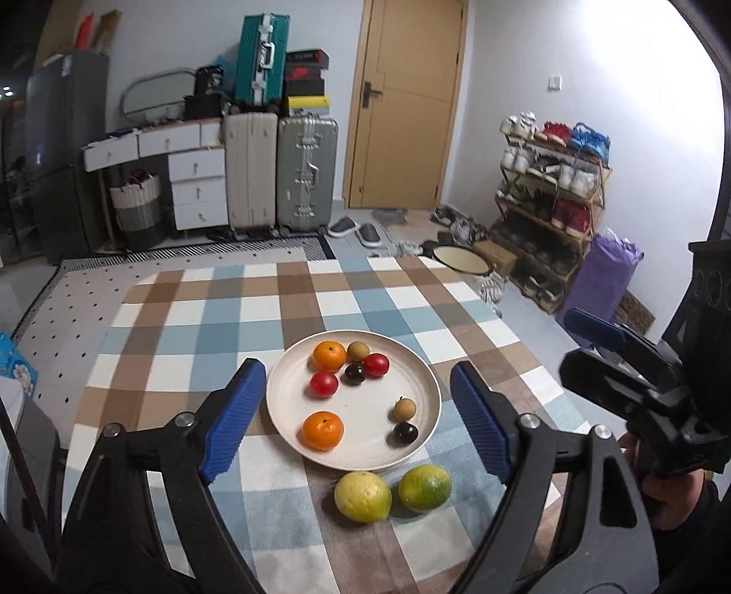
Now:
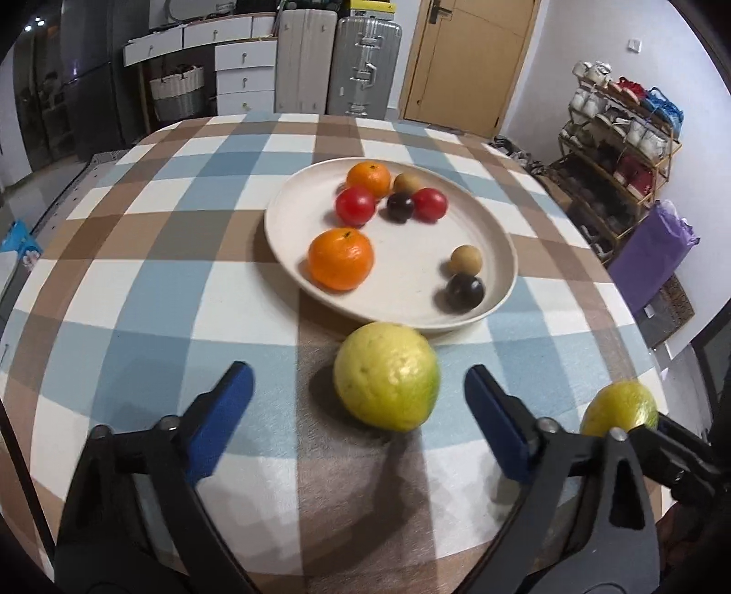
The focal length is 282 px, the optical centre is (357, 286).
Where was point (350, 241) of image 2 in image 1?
[327, 424]
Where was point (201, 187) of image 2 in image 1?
[201, 364]
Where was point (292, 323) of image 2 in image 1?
[301, 472]
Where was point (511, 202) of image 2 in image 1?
[445, 326]
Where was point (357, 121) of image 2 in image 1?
[309, 266]
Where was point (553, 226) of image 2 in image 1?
[484, 334]
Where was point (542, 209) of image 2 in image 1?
[473, 320]
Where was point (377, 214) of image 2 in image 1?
[340, 382]
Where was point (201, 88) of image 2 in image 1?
[158, 197]
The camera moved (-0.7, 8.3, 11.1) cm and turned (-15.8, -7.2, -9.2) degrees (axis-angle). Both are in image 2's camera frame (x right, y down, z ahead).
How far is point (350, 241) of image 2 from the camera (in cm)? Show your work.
Same point in image 1: (327, 424)
Lens distortion: too large to triangulate
Depth by eye ≈ 16.6 cm
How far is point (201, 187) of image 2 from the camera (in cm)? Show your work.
Same point in image 1: (201, 364)
Lens distortion: too large to triangulate
Depth by eye ≈ 24.6 cm
